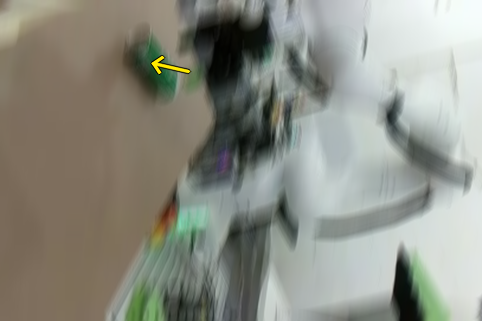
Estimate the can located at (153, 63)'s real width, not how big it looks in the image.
2.1 inches
